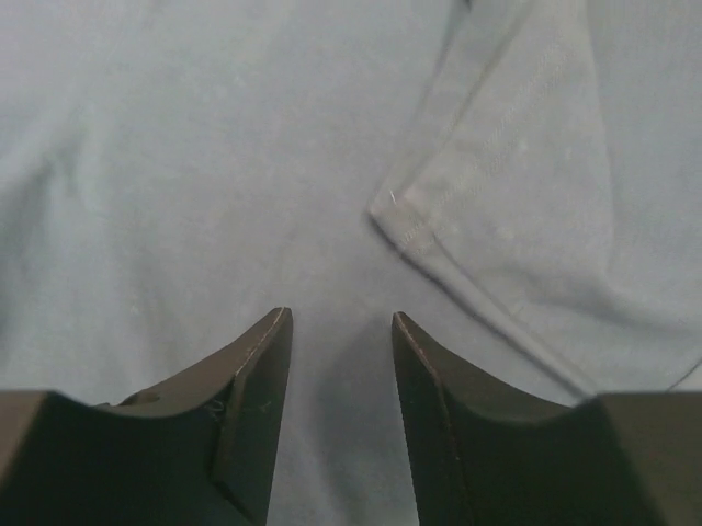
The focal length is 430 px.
**Along the viewing direction, how far away is the spot at [648, 302]? Tell me briefly.**
Around 16 cm.

**How distant is the spot at [182, 216] from the spot at [648, 302]? Tell me briefly.**
18 cm

**Estimate the depth separation of the spot at [337, 189] relative to the spot at [215, 413]. Tell me briefly.**
10 cm more distance.

